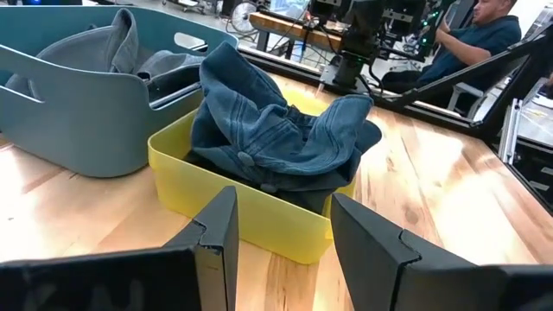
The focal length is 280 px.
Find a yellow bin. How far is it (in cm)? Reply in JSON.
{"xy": [281, 227], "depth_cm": 23.3}
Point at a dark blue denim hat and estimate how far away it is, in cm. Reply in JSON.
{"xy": [290, 150], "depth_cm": 29.2}
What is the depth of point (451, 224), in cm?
34.8
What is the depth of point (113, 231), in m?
0.23
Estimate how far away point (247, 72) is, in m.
0.31
